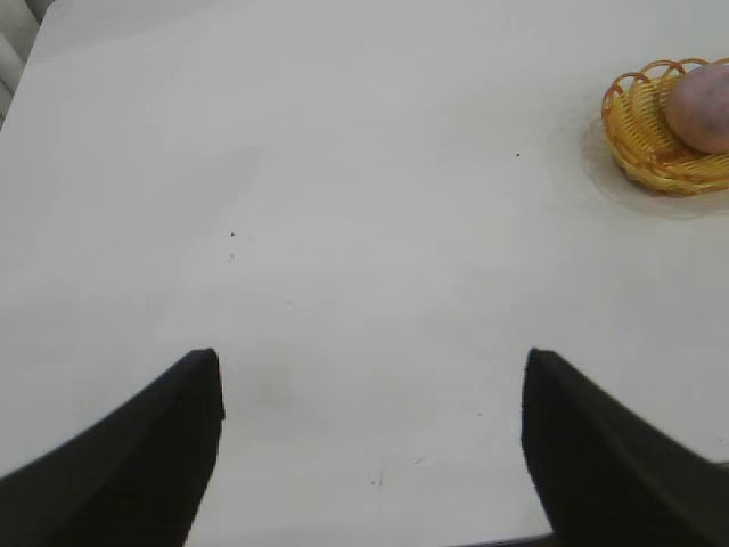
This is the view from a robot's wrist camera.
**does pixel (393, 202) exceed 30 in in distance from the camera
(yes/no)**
No

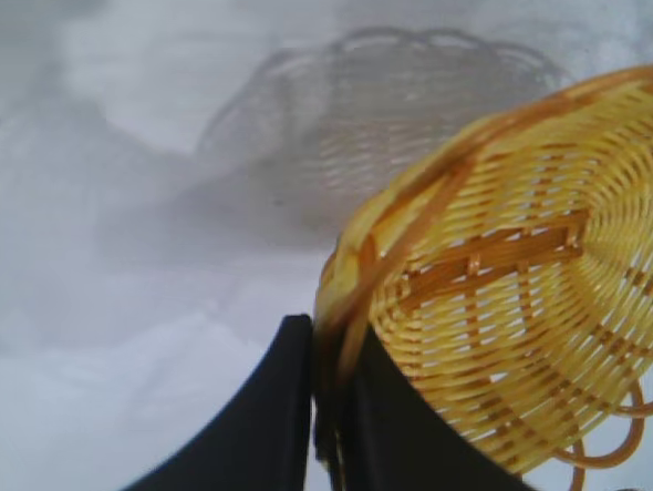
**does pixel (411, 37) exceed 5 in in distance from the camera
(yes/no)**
Yes

